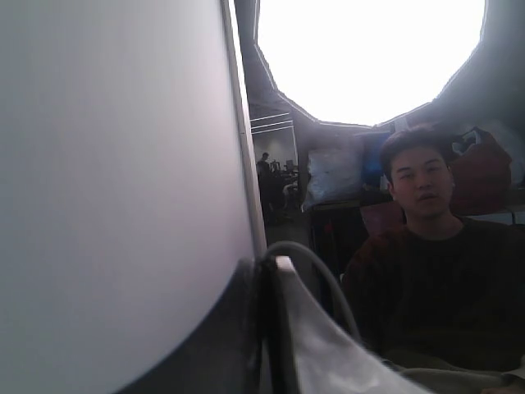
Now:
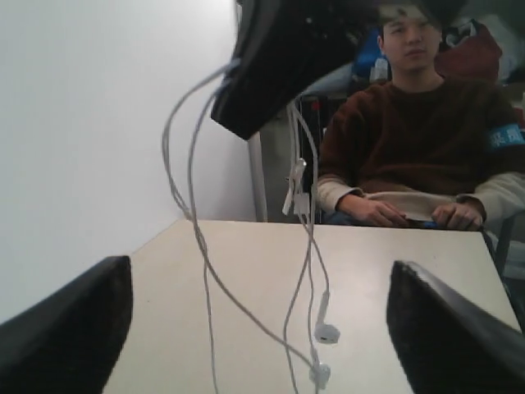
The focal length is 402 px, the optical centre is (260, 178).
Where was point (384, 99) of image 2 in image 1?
[402, 249]
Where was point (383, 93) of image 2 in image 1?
[399, 239]
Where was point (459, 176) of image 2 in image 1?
[500, 341]
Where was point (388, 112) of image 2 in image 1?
[409, 264]
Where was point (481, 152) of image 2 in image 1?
[519, 310]
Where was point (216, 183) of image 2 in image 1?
hidden
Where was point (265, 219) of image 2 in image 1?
hidden
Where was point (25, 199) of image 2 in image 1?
out of view
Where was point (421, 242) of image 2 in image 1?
out of view
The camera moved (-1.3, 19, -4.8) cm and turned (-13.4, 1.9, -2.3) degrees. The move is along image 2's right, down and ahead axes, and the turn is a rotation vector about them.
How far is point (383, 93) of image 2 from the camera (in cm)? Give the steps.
In image 1: (399, 239)
Lens distortion: small
Corrected for the turn = (399, 239) rotated by (13.4, -1.9, 2.3) degrees = (382, 149)
Parallax in y = 149 - 93 = 56 px
Pixels from centre = 149 - 178 = -29 px
Depth = (focal length * move down - pixels from centre * move ahead) / parallax = (402 * 19 - (-29) * (-4.8)) / 56 = (7638 - 139.2) / 56 = 7498.8 / 56 = 133.9 cm
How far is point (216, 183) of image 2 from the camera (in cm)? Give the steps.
In image 1: hidden, so can't triangulate
Depth by eye ~ 123.8 cm
